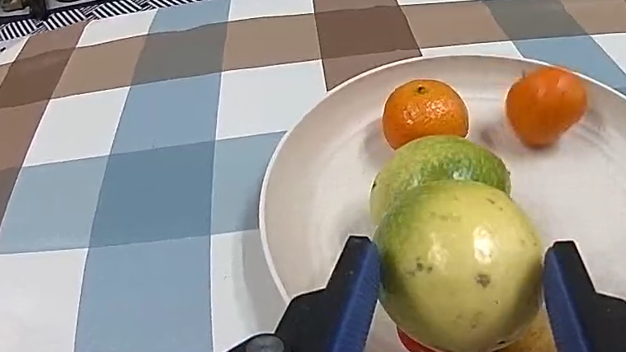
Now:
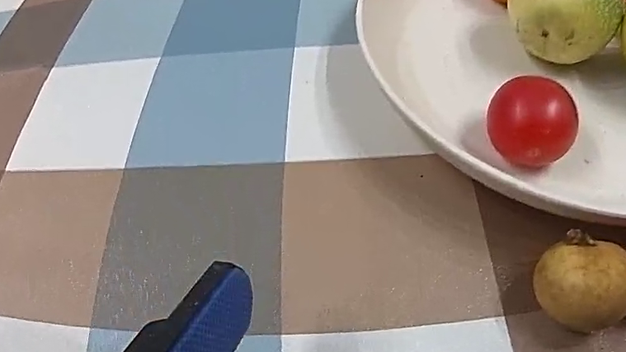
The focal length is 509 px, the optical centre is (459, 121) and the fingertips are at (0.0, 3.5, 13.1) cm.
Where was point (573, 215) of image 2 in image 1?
out of view
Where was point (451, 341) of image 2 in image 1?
out of view
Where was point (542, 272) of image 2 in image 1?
out of view
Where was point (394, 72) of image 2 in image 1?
[306, 265]
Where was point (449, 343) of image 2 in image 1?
out of view
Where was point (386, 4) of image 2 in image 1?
[290, 186]
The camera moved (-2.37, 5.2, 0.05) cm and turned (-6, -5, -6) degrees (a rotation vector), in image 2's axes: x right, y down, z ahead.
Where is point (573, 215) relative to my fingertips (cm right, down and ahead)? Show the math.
Same point in image 1: out of view, so can't triangulate
Estimated depth ≈ 15.2 cm
Right of the camera = (x - centre x) × depth / focal length = (573 - 459) × 15.2 / 509 = 3.4 cm
Down from the camera = (y - centre y) × depth / focal length = (215 - 121) × 15.2 / 509 = 2.8 cm
Offset = (right, down, depth) - fingertips = (3.4, 2.8, 15.2) - (0.0, 3.5, 13.1) = (3.4, -0.7, 2.1) cm
Between the fingers? no
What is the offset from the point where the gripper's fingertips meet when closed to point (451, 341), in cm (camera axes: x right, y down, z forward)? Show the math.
Same point in image 1: out of view, so can't triangulate
Estimated depth ≈ 14.1 cm
Right of the camera ≈ -0.2 cm
Down from the camera ≈ 6.5 cm
Offset = (right, down, depth) - fingertips = (-0.2, 6.5, 14.1) - (0.0, 3.5, 13.1) = (-0.2, 3.0, 1.0) cm
Between the fingers? no
